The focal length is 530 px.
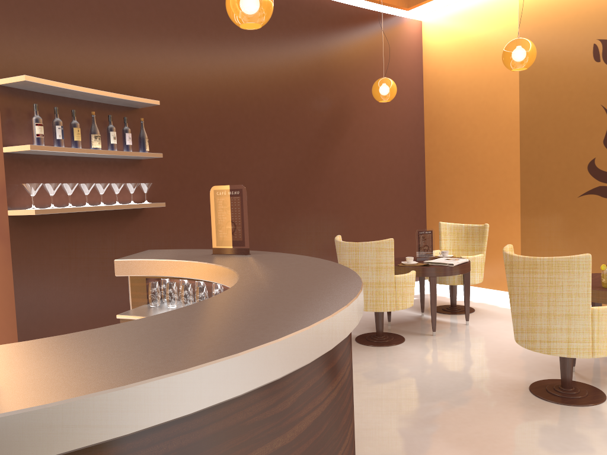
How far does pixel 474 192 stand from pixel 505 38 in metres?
1.93

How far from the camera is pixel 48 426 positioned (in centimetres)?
94

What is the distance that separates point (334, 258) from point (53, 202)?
359 cm

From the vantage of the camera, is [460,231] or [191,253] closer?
[191,253]

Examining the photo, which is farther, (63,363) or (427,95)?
(427,95)

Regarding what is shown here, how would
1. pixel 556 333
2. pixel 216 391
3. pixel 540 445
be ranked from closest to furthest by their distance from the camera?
1. pixel 216 391
2. pixel 540 445
3. pixel 556 333

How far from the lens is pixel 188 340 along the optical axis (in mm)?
1314

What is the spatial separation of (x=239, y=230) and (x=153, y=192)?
194 cm

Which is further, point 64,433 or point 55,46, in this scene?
point 55,46

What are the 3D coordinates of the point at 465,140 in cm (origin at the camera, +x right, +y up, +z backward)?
(214, 116, -698)

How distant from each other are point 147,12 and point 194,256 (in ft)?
8.85

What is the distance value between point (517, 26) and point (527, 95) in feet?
2.74

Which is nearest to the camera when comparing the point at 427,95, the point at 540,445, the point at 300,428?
the point at 300,428

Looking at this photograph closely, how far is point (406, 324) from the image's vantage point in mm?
5613

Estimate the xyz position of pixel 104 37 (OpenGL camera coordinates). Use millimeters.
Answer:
(-1626, 1554, -4299)

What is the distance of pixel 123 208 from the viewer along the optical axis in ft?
13.6

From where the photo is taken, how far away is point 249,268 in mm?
2530

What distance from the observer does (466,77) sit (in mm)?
6892

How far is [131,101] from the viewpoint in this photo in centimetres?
427

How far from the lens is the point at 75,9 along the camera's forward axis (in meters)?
4.05

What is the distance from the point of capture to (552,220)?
19.8ft

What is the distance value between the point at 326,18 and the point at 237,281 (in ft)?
16.8

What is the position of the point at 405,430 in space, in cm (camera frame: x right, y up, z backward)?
(61, -122, -317)
